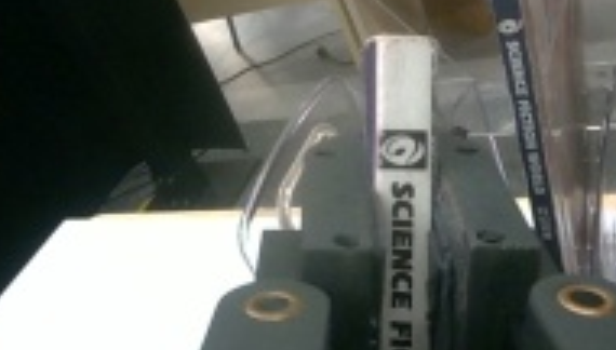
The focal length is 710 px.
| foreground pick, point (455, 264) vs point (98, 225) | Point (455, 264) |
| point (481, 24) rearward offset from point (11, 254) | 1.3 feet |
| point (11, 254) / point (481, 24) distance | 4.6 feet |
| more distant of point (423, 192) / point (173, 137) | Point (173, 137) |
